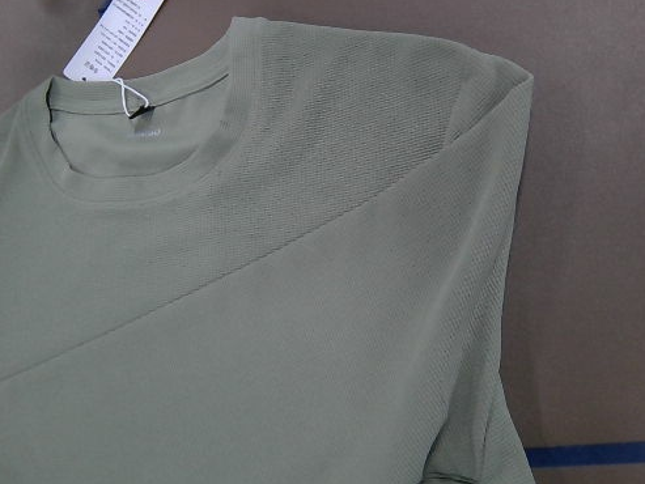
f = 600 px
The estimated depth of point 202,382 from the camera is 38 cm.
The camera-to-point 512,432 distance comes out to 31 cm.
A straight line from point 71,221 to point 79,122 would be 8 cm long.
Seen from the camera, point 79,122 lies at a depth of 46 cm.
